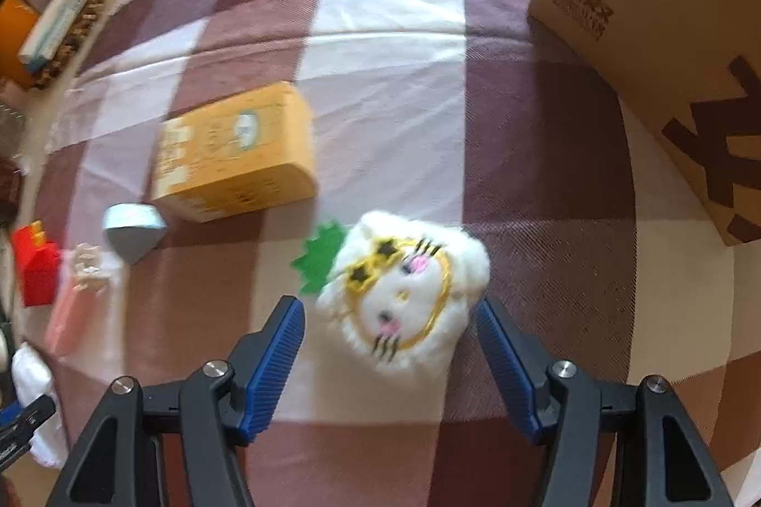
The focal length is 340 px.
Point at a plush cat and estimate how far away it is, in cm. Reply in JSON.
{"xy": [402, 288], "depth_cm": 12.9}
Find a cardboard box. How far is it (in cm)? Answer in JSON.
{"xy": [240, 154], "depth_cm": 13.9}
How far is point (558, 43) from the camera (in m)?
0.188
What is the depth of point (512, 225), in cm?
16.4
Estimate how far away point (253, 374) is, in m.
0.074
